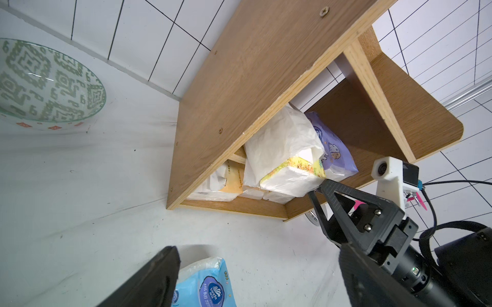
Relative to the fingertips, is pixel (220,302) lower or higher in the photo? Lower.
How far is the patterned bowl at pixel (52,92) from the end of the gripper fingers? 35.0 centimetres.
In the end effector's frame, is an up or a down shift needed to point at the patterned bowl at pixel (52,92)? Up.
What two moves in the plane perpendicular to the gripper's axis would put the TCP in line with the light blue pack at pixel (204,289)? Left: 6.8 centimetres, down: 17.1 centimetres.
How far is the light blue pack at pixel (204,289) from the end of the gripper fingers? 19.7 centimetres.
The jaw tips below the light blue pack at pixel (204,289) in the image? No.
